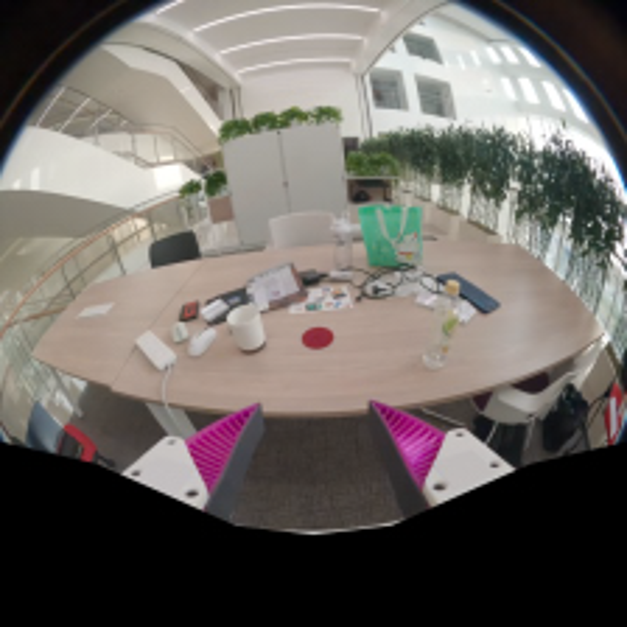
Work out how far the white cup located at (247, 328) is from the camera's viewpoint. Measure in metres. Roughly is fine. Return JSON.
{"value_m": 0.61}
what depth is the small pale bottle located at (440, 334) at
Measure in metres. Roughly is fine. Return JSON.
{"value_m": 0.49}
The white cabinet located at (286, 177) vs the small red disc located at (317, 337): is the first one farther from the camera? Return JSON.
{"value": true}
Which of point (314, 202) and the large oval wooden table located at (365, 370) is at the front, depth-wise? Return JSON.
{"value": "large oval wooden table located at (365, 370)"}
